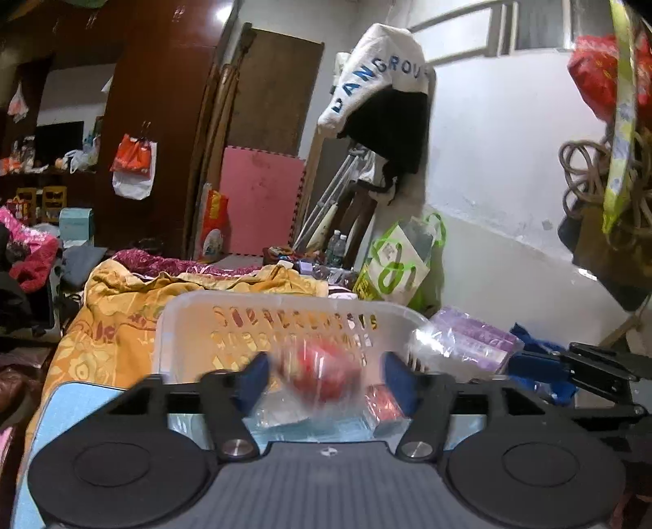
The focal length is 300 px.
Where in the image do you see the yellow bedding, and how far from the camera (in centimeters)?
[118, 309], 77.9 centimeters

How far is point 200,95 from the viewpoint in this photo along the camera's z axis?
5.486 ft

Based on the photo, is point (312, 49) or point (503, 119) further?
point (312, 49)

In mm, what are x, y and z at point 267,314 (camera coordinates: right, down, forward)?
(-58, 25, 296)

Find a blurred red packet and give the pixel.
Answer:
(322,372)

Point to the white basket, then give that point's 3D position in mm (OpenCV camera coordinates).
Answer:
(285, 301), at (-41, 12, 301)

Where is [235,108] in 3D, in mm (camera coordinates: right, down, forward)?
(-777, -1554, 2180)

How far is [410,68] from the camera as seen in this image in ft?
3.425

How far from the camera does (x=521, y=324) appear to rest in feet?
2.342

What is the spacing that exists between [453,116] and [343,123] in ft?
1.481

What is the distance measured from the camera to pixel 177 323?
0.221 metres

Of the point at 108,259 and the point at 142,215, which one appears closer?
the point at 108,259

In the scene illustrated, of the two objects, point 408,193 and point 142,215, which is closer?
point 408,193

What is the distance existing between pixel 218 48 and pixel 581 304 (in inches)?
98.72

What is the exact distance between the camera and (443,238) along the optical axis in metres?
1.049

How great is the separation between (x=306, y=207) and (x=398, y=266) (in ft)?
5.807

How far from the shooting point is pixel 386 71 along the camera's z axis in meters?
0.938

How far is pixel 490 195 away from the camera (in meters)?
0.846

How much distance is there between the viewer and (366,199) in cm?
155.1

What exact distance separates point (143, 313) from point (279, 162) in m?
2.054
